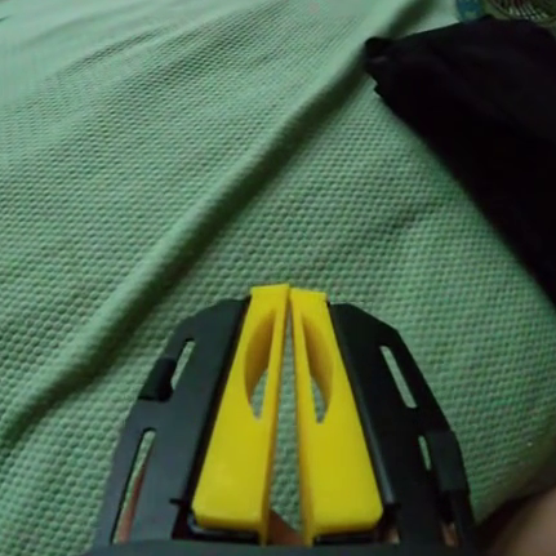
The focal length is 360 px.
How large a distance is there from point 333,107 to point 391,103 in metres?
0.075

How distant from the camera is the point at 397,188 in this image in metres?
0.374

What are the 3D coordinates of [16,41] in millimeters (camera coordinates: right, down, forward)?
(-468, -432, 476)

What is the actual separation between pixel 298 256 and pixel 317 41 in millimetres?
383

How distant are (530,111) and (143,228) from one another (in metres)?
0.454

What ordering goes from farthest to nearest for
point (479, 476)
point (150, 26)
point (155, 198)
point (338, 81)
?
point (150, 26) > point (338, 81) > point (155, 198) > point (479, 476)

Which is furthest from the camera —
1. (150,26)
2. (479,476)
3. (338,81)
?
(150,26)

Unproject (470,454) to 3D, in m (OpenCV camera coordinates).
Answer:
(0.168, 0.152, 0.265)

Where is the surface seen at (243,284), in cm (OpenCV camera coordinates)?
(-3.0, 0.5, 31.2)

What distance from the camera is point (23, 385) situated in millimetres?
253

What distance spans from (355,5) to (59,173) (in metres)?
0.586

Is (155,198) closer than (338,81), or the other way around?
(155,198)

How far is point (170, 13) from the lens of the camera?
51.1 cm

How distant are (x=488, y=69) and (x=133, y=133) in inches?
17.32

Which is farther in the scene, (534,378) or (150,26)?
(150,26)

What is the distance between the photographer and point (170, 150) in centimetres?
37.3

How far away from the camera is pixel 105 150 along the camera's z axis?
1.194 feet

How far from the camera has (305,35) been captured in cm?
50.1

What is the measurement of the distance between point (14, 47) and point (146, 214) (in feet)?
1.652

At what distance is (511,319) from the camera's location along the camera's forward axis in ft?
1.049

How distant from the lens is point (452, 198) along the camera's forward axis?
37.8 cm

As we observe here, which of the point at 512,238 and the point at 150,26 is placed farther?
the point at 150,26

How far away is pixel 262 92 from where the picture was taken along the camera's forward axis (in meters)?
0.428
